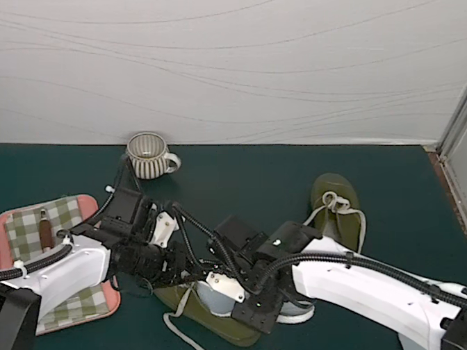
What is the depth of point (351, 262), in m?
0.576
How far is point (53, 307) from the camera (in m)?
0.576
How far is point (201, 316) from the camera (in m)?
0.902
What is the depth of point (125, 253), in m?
0.722
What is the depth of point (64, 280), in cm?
58.3
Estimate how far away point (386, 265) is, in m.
0.554
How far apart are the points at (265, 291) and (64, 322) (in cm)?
46.0
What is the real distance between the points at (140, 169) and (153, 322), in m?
0.352
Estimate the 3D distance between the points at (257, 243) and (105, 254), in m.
0.204
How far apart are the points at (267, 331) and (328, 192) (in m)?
0.392
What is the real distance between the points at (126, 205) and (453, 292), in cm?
45.0
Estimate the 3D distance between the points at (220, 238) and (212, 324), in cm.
28.5
